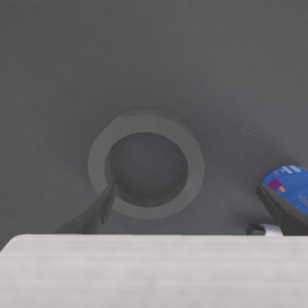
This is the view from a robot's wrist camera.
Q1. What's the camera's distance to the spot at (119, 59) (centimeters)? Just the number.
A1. 18

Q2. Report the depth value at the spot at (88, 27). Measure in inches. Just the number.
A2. 7

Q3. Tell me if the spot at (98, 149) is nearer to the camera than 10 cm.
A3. nope

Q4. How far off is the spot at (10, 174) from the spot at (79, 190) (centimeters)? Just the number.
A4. 7

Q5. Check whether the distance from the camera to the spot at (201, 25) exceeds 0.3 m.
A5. nope

